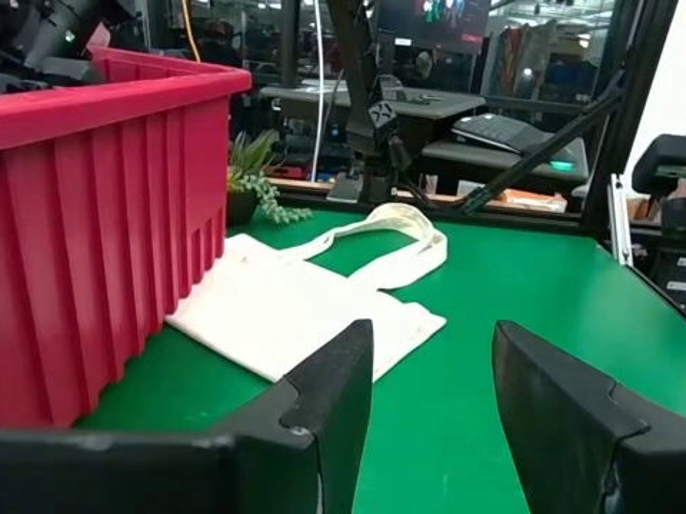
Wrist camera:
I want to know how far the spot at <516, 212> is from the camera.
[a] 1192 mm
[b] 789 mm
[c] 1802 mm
[b]
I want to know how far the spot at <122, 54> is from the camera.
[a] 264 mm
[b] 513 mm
[b]
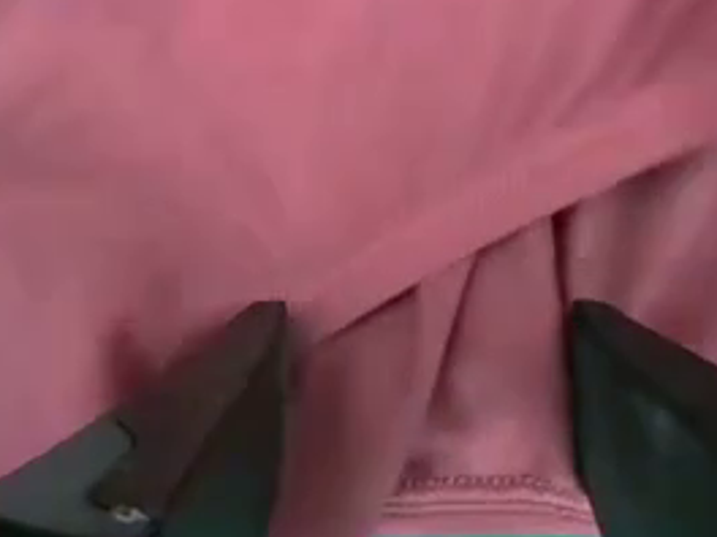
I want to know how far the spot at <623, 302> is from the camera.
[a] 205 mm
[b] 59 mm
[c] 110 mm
[c]
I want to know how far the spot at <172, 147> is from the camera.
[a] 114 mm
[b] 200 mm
[a]
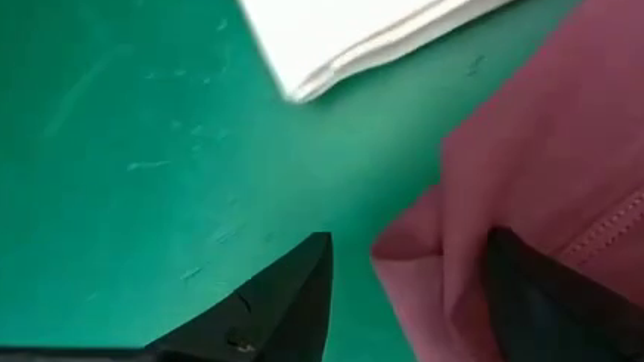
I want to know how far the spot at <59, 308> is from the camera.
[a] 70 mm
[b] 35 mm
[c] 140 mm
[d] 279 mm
[c]
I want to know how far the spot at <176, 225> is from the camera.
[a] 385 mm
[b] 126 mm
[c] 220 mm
[b]
